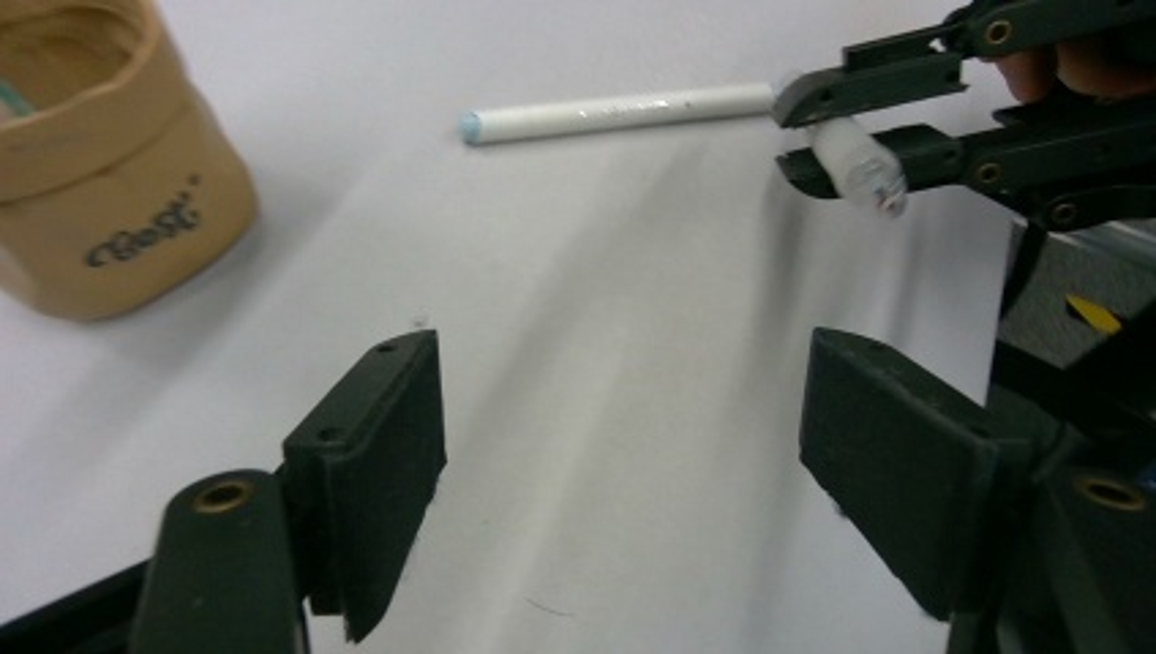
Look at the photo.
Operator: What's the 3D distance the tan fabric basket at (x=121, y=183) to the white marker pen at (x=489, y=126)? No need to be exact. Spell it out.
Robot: One hundred twenty-eight millimetres
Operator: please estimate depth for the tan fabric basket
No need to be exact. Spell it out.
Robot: One hundred sixty-four millimetres
